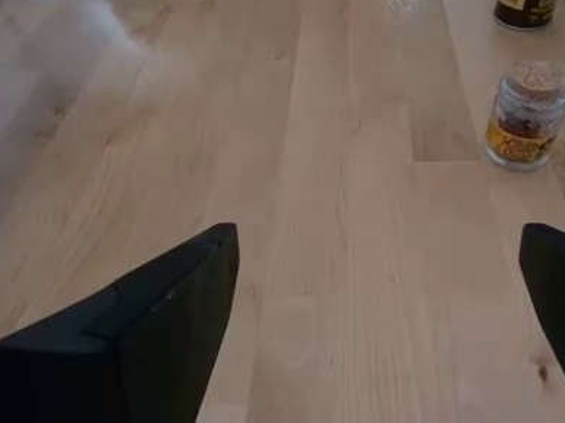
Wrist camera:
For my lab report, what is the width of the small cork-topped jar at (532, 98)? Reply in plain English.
3.7 centimetres wide.
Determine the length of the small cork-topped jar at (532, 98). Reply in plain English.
I'd guess 6.4 centimetres.
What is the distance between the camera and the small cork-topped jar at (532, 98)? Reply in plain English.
Close to 25.6 centimetres.
